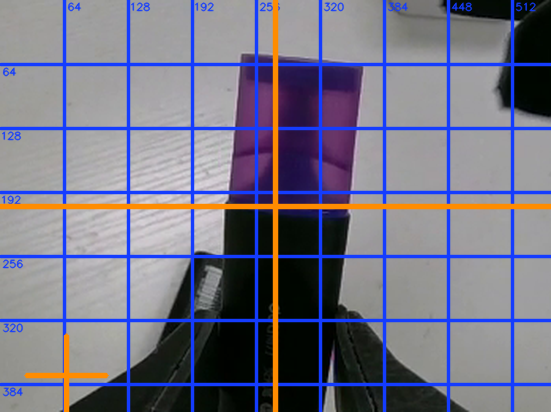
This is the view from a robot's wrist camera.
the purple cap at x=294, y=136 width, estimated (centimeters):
2.5
